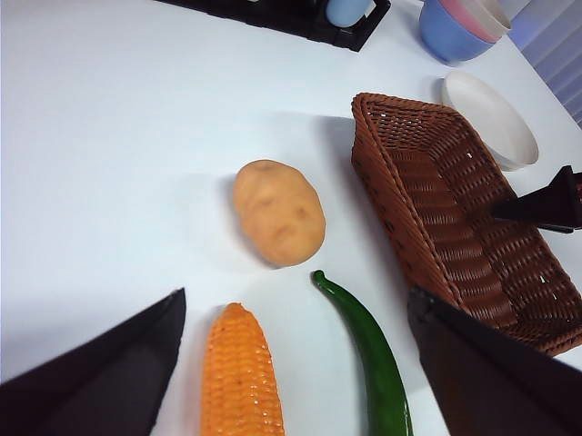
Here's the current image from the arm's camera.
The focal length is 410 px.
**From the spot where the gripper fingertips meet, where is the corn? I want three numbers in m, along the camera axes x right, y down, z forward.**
(-0.031, 0.076, 0.096)

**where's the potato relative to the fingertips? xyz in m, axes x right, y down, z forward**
(-0.015, -0.036, 0.168)

